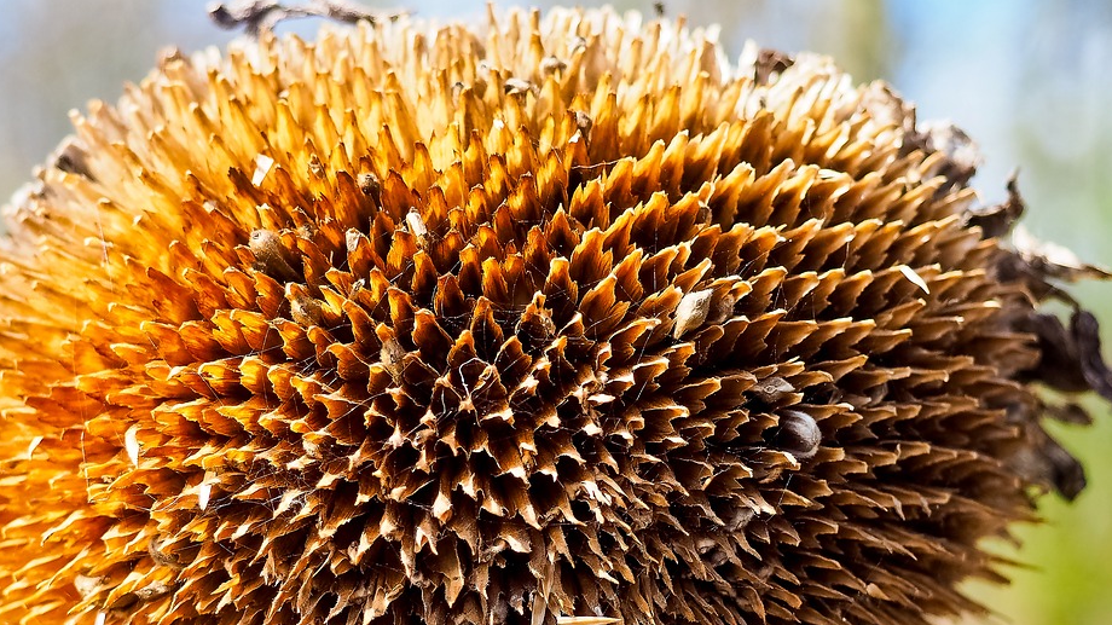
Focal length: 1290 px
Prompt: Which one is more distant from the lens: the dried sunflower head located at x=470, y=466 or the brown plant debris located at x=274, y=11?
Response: the brown plant debris

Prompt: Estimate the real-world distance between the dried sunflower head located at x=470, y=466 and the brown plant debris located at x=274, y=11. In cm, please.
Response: ~7.5 cm

